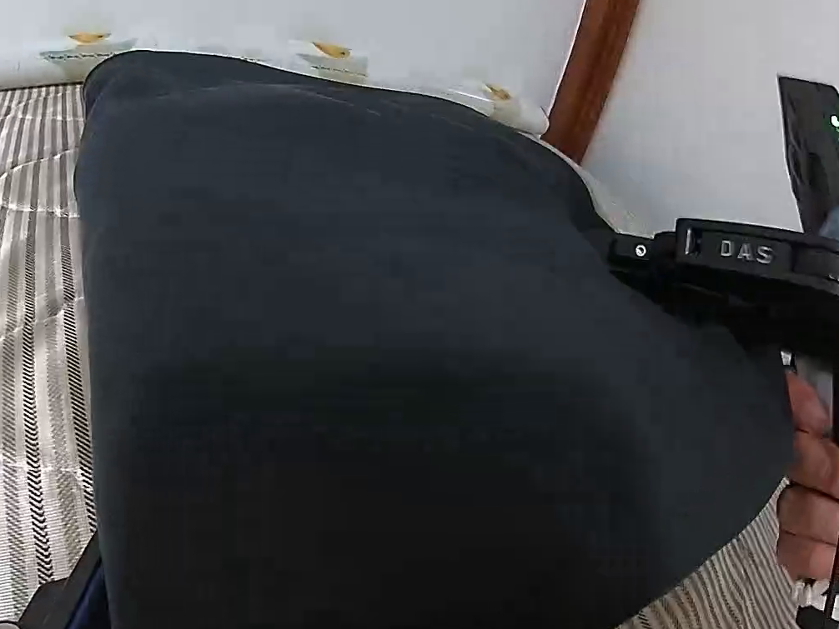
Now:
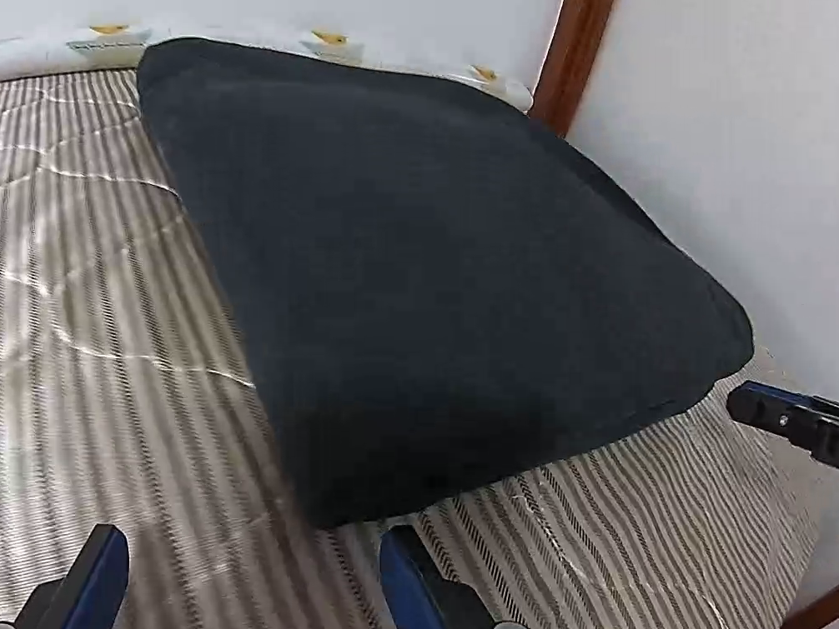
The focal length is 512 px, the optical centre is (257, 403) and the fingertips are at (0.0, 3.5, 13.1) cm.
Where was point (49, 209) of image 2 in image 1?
out of view
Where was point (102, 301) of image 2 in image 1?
[23, 383]
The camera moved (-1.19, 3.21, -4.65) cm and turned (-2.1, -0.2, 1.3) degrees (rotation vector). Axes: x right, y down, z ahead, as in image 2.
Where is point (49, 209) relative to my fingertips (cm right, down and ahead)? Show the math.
Match in image 1: out of view, so can't triangulate
Estimated depth ~ 24.3 cm
Right of the camera ~ -11.1 cm
Down from the camera ~ -10.3 cm
From the fingertips = (right, down, depth) - fingertips = (-11.1, -10.3, 24.3) - (0.0, 3.5, 13.1) = (-11.1, -13.8, 11.2) cm
Between the fingers? no
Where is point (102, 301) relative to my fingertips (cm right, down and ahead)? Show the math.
Match in image 1: (23, 383)
Lens distortion: too large to triangulate
Estimated depth ~ 20.2 cm
Right of the camera ~ -6.4 cm
Down from the camera ~ -4.2 cm
From the fingertips = (right, down, depth) - fingertips = (-6.4, -4.2, 20.2) - (0.0, 3.5, 13.1) = (-6.4, -7.7, 7.1) cm
Between the fingers? no
